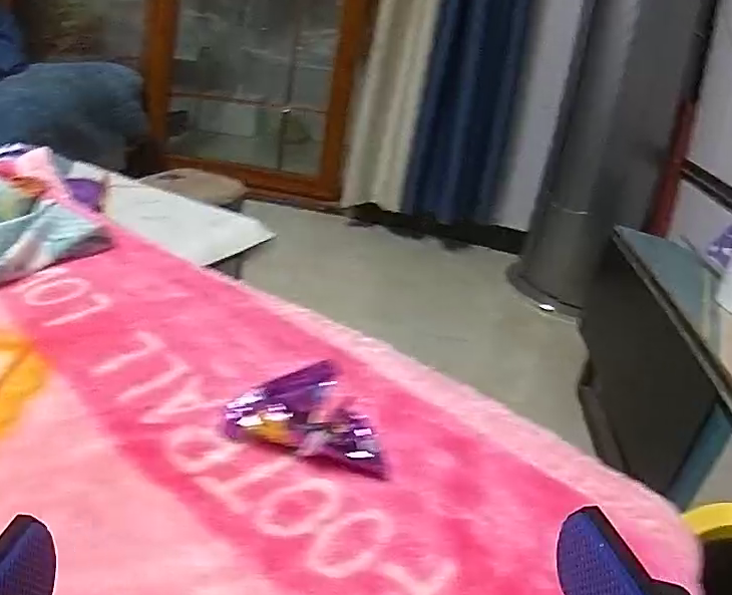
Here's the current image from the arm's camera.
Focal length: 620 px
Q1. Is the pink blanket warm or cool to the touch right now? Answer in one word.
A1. Unknown

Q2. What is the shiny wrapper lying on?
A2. A pink fuzzy blanket

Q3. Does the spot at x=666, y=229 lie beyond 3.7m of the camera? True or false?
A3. False

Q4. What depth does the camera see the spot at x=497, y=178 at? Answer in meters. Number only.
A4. 2.2

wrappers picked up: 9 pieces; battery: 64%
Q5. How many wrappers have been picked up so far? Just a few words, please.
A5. 9 pieces

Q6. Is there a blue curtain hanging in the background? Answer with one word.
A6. Yes

